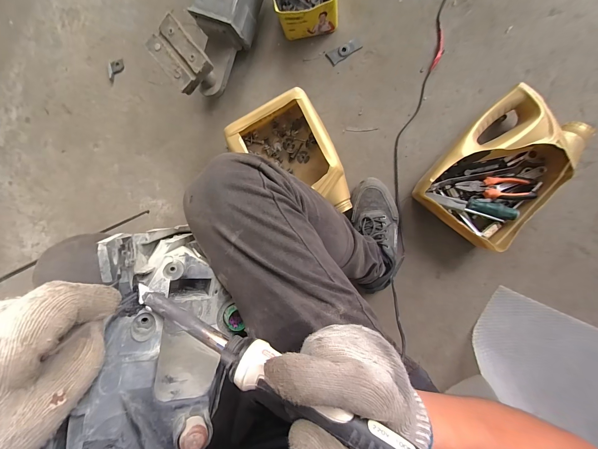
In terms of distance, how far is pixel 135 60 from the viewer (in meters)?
0.712

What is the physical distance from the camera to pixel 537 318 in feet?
2.102

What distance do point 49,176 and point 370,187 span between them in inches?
37.69

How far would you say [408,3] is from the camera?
594 mm

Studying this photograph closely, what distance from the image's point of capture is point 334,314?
27.6cm

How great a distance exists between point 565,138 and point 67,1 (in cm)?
127.1

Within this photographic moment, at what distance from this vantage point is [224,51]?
60.4 centimetres

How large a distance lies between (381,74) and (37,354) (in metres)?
0.716

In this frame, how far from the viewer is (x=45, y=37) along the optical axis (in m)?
0.755

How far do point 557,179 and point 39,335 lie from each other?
79.3 cm

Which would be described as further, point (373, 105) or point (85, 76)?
point (85, 76)

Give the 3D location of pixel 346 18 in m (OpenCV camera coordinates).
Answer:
(0.110, -0.481, 0.613)

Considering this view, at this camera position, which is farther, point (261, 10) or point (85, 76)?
point (85, 76)

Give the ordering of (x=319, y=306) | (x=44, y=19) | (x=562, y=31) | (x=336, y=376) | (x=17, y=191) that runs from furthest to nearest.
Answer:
(x=17, y=191)
(x=44, y=19)
(x=562, y=31)
(x=319, y=306)
(x=336, y=376)

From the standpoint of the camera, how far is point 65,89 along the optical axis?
769 millimetres

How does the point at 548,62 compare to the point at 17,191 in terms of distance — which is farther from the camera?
the point at 17,191

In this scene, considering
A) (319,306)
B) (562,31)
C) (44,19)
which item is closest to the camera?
(319,306)

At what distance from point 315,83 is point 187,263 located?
1.841 ft

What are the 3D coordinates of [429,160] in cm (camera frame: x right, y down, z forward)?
(30.3, -14.9, 61.1)

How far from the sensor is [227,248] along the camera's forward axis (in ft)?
0.873

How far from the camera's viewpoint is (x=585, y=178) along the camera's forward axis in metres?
0.594

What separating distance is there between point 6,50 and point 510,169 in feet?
4.589

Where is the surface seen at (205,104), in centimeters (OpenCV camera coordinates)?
(-24.4, -31.3, 68.4)
